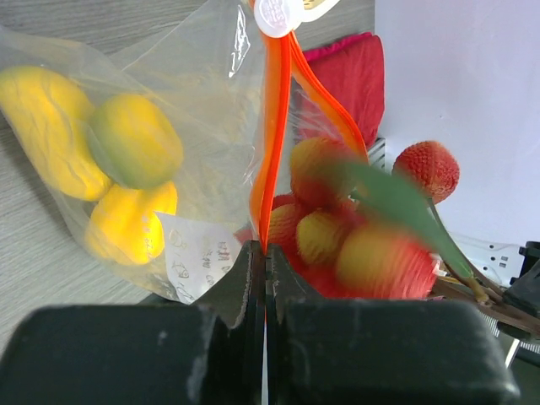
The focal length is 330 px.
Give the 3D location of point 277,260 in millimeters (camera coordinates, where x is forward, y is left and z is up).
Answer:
(113, -2, -19)

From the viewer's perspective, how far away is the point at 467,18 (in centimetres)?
61.7

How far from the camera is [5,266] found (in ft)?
0.928

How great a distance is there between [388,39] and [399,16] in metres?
0.048

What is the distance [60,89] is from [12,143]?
0.059m

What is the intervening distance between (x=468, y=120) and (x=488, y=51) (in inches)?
5.35

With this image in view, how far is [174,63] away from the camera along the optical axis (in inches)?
14.15

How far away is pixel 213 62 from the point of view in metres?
0.385

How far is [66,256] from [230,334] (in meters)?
0.337

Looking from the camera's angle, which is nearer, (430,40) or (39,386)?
(39,386)

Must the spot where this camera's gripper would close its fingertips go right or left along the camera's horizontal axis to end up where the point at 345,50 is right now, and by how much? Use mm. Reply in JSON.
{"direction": "right", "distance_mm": 130}

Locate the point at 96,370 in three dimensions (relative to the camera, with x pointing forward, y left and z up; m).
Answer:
(0.030, 0.016, -0.015)

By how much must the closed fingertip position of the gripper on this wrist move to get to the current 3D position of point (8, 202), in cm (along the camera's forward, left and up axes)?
(12.5, 21.6, 1.9)

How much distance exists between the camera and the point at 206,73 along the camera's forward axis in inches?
15.09

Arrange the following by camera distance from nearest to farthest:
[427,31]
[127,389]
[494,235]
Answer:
[127,389], [427,31], [494,235]

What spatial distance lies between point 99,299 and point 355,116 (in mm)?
514

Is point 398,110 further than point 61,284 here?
Yes

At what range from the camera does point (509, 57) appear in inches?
23.97

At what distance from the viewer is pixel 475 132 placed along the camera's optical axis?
27.79 inches

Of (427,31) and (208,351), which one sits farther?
(427,31)

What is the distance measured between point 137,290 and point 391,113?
0.691 meters

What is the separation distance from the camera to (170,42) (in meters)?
0.351

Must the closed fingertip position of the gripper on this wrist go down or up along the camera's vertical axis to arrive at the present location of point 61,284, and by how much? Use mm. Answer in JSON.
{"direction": "down", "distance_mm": 61}

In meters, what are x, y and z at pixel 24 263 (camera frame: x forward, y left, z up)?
(0.294, 0.221, -0.053)

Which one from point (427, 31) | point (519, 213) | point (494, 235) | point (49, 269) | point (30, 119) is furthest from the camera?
point (494, 235)

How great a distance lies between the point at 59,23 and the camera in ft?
0.897

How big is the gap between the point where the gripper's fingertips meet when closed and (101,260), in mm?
259
